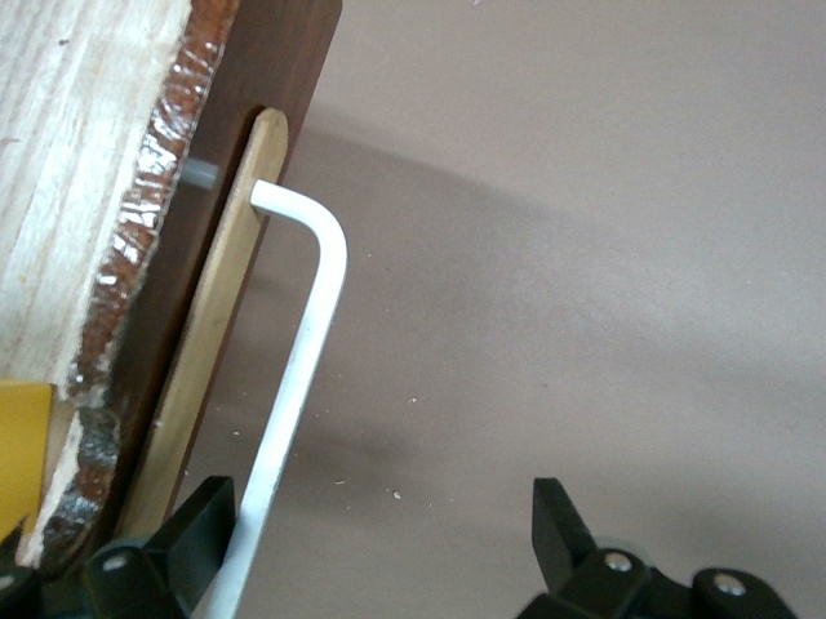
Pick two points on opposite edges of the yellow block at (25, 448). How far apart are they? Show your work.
Physical span ≈ 3.8 cm
Edge pixels: (25, 382), (25, 515)
Span in pixels = 515 - 382 = 133 px
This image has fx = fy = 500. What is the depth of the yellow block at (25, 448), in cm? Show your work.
Distance = focal length * physical span / span in pixels = 500 * 3.8 / 133 = 14.3 cm
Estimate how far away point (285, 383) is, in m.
0.137
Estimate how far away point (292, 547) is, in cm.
28.2
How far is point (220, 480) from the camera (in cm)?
14.5
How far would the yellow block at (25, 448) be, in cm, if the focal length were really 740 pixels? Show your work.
Distance = focal length * physical span / span in pixels = 740 * 3.8 / 133 = 21.1 cm
